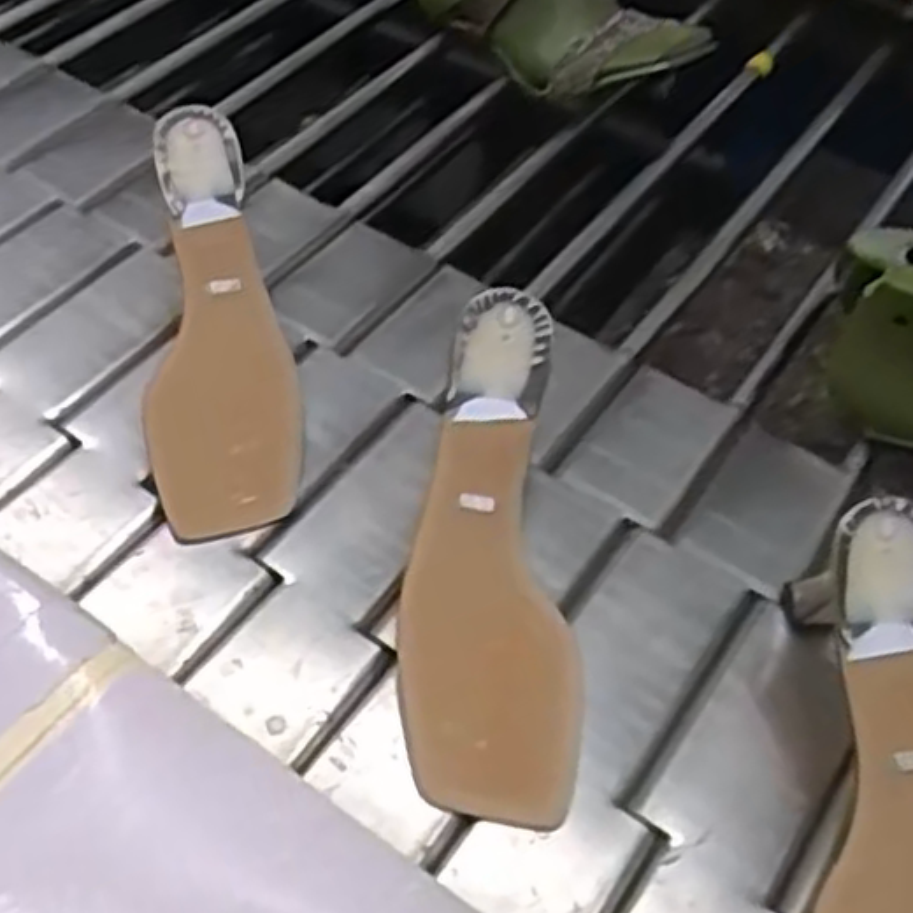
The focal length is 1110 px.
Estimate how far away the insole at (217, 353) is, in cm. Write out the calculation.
Edge pixels: (212, 107), (212, 540)
Actual size: about 21.7 cm
Apparent size = 540 - 107 = 433 px
Distance = focal length * actual size / apparent size = 1110 * 21.7 / 433 = 55.6 cm
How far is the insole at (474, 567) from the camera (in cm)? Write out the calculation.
Edge pixels: (484, 290), (515, 828)
Actual size: about 23.3 cm
Apparent size = sqrt((515 - 484)^2 + (828 - 290)^2) = 539 px
Distance = focal length * actual size / apparent size = 1110 * 23.3 / 539 = 48.0 cm
